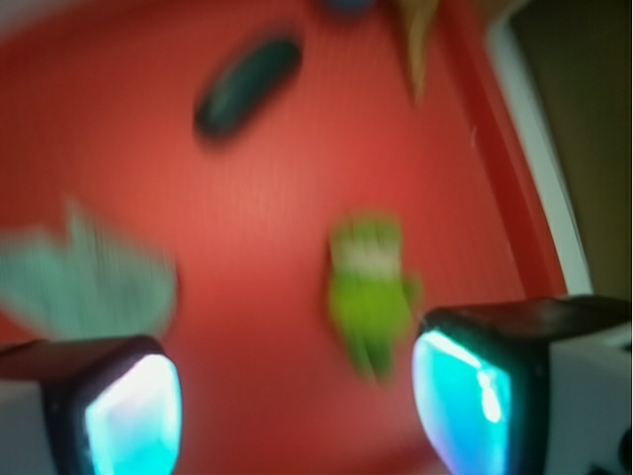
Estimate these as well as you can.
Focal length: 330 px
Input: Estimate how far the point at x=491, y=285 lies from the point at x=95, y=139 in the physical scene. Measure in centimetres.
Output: 23.4cm
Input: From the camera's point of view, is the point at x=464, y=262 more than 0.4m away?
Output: No
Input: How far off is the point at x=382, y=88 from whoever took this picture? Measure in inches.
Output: 7.1in
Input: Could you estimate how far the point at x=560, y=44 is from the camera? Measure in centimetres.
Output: 17.6cm
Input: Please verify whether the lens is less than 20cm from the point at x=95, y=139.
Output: Yes
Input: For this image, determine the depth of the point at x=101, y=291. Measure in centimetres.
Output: 15.7cm
